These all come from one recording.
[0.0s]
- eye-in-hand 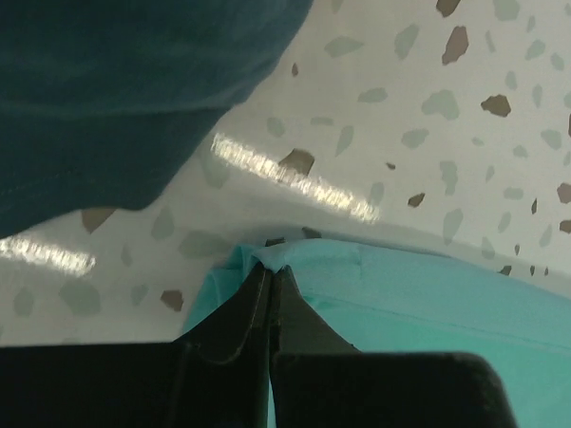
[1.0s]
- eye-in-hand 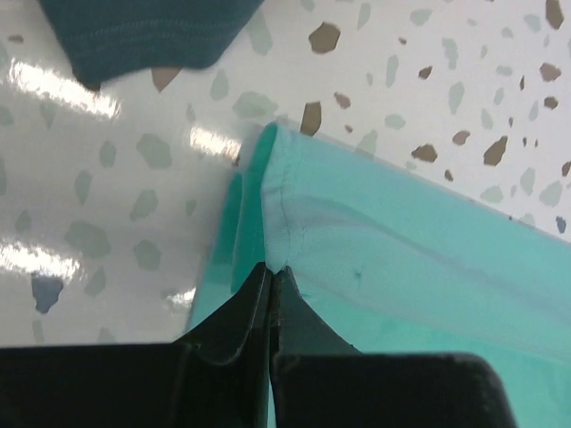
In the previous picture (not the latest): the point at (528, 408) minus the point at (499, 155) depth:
45 millimetres
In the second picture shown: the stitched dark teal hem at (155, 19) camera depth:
153 millimetres
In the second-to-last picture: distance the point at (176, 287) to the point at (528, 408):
245 millimetres
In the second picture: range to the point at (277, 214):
196 millimetres
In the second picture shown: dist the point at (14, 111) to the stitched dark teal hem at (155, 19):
70 millimetres
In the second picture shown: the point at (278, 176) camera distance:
194 millimetres
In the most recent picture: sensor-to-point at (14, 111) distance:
154 millimetres
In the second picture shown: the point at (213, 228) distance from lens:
188 millimetres
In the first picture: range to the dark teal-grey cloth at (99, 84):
132 millimetres
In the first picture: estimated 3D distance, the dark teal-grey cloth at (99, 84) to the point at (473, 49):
172 millimetres
